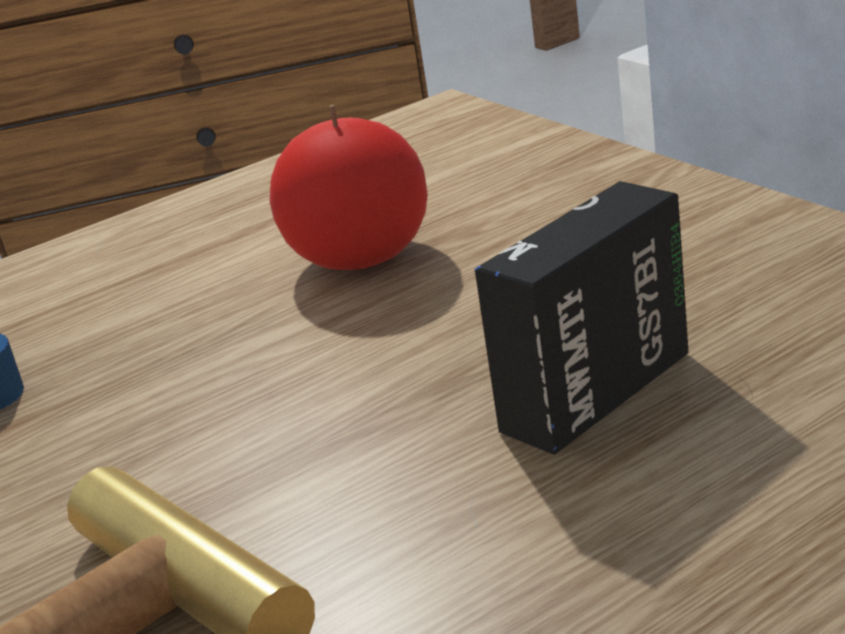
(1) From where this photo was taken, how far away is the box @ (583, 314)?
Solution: Roughly 48.6 cm.
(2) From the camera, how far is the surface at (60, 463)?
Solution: Roughly 54.3 cm.
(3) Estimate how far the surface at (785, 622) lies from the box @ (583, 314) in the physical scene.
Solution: Roughly 13.5 cm.
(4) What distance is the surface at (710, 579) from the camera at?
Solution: Roughly 42.3 cm.
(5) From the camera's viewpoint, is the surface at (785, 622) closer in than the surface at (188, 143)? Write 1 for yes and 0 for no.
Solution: 1
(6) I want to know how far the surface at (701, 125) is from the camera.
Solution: Roughly 96.7 cm.
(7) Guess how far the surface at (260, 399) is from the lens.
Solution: Roughly 56.4 cm.
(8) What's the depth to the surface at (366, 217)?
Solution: Roughly 61.9 cm.
